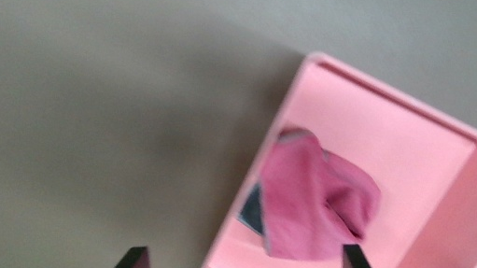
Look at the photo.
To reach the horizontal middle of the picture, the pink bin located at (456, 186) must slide left.
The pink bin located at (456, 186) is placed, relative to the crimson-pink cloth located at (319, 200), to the right in this shot.
